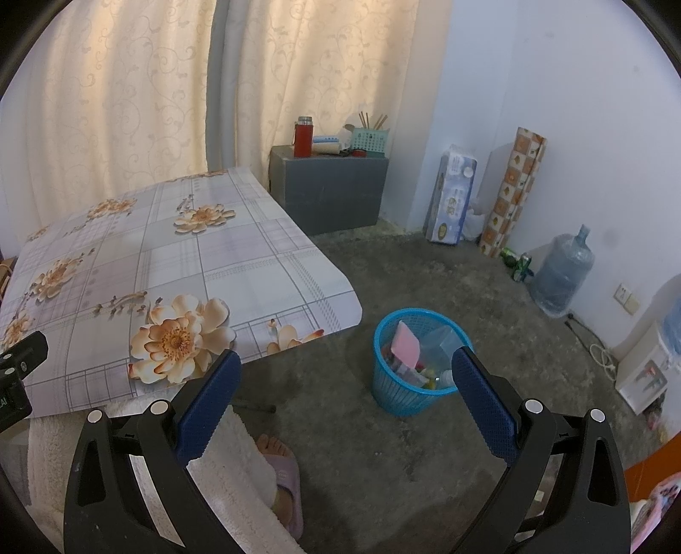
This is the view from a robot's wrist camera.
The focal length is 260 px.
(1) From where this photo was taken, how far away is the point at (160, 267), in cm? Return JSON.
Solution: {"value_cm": 25.3}
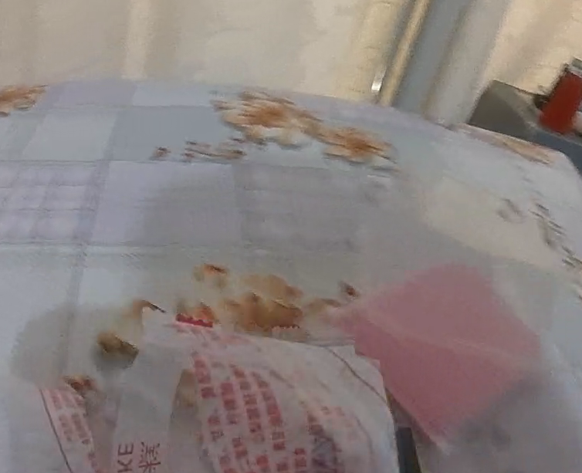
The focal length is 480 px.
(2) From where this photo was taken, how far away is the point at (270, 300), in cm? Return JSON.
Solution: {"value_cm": 23.6}
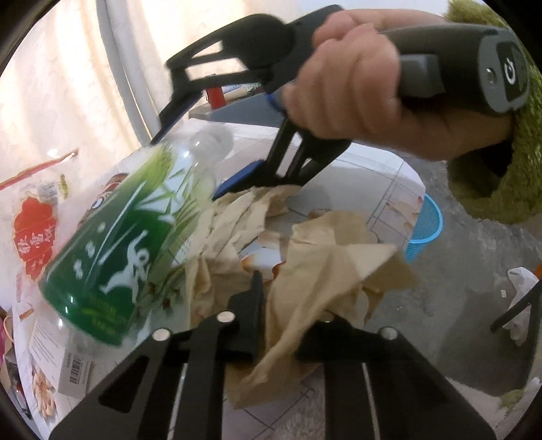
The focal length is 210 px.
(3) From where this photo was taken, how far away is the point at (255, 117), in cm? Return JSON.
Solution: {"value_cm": 96.9}
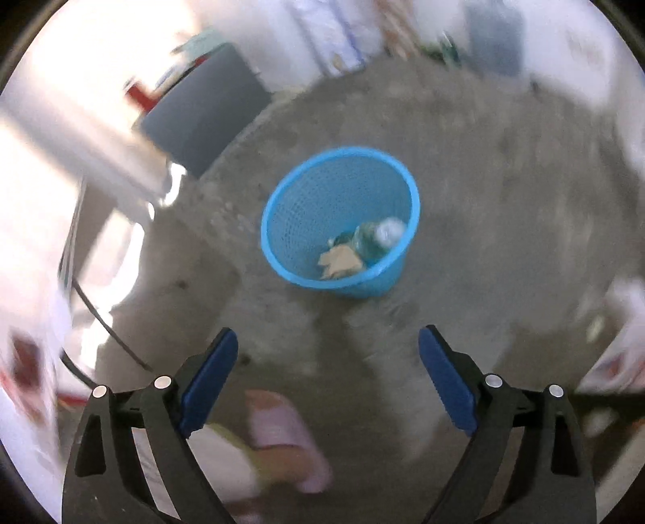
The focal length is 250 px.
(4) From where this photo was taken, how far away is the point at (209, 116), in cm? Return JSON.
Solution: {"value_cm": 79.2}
